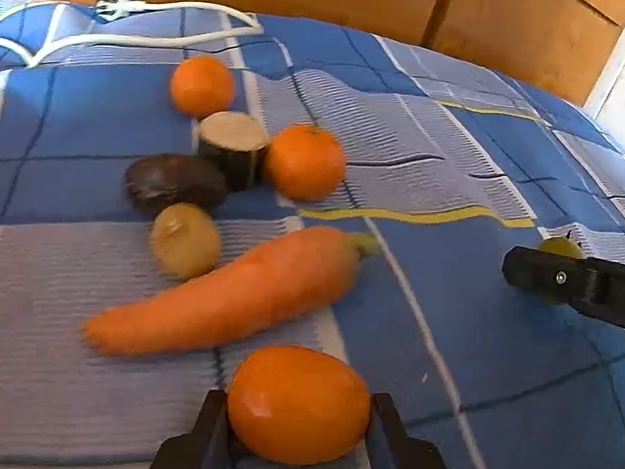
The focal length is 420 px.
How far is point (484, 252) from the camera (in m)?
0.204
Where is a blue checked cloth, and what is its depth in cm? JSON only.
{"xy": [473, 377], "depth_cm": 15.0}
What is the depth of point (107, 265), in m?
0.150
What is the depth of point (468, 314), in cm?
17.2
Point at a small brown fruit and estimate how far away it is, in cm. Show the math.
Pixel: (185, 239)
Endpoints: (152, 254), (217, 228)
Size in the image = sqrt((217 - 152)**2 + (254 - 228)**2) = 70 px
True size ~ 2.5 cm
Depth = focal length * true size / size in the image = 420 * 2.5 / 70 = 15.0 cm
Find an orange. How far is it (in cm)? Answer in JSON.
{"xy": [299, 398], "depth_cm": 10.2}
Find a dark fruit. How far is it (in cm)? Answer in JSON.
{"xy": [173, 182], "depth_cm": 15.4}
